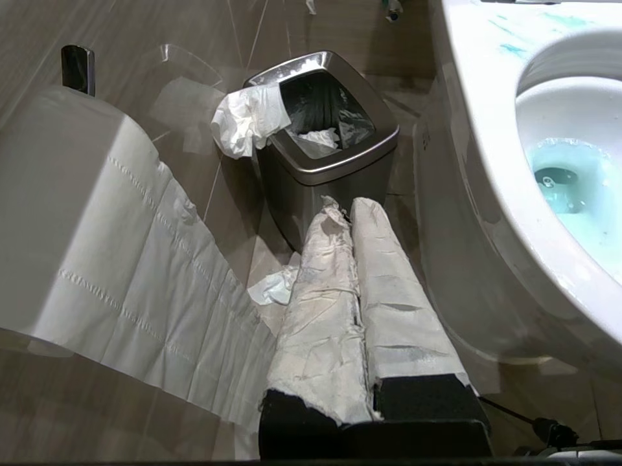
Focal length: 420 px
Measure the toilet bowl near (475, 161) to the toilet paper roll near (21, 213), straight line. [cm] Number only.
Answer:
39.8
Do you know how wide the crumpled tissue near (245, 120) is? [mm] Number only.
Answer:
107
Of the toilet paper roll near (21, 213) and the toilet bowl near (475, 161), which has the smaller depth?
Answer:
toilet paper roll
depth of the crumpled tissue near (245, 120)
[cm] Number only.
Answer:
59.8
